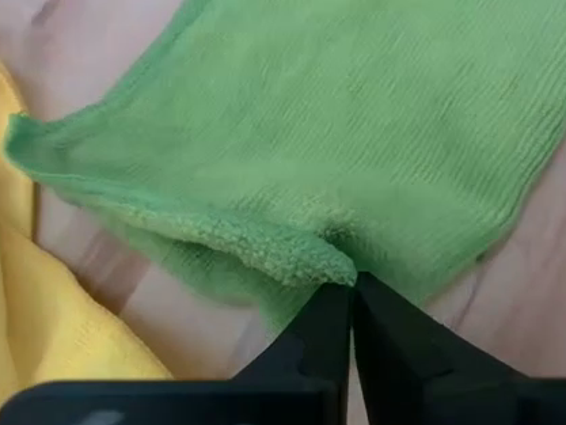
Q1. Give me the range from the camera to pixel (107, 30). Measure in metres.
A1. roughly 0.199 metres

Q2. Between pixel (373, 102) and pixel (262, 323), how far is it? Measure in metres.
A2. roughly 0.080 metres

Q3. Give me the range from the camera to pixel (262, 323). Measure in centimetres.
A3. roughly 14.0 centimetres

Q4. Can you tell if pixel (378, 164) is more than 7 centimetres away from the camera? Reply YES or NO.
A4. YES

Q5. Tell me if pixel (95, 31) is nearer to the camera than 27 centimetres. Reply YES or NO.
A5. YES

